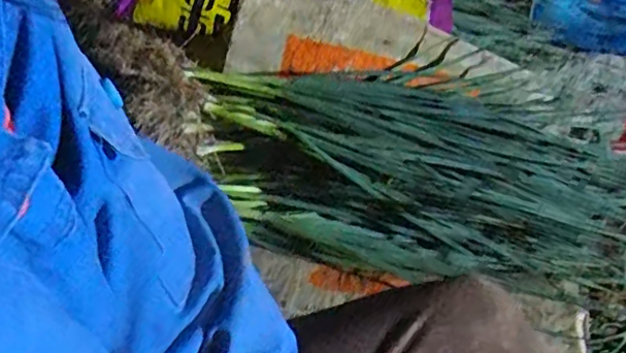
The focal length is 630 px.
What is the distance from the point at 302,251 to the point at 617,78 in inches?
30.91

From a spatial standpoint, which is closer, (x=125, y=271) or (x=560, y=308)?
(x=125, y=271)

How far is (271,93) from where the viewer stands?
3.086 feet

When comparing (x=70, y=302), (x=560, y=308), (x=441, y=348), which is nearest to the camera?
(x=70, y=302)

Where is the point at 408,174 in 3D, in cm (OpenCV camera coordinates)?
(13.3, -0.2, 87.4)

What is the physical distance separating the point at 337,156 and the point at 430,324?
46.4 centimetres

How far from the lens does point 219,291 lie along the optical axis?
369 mm

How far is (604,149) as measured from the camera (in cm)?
103.8

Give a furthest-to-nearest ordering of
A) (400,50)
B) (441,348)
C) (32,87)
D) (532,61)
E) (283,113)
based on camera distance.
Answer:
(532,61) > (400,50) > (283,113) > (441,348) > (32,87)

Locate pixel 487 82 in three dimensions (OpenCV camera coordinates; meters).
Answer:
(0.283, -0.153, 1.017)

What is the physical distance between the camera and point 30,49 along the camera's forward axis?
0.238 m

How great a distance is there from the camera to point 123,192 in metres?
0.287

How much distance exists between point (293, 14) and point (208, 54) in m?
0.152

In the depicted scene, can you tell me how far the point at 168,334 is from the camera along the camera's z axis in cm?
35.1

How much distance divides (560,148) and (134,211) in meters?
0.841

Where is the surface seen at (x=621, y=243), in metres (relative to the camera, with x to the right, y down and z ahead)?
(0.443, 0.096, 0.898)

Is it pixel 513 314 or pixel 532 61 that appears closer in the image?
pixel 513 314

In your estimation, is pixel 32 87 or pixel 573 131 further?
pixel 573 131

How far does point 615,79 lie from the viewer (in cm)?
126.9

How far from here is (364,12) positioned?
3.523 feet

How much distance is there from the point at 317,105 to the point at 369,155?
12.2 centimetres

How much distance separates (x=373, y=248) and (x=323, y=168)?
0.133 meters

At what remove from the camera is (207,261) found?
37.3 cm
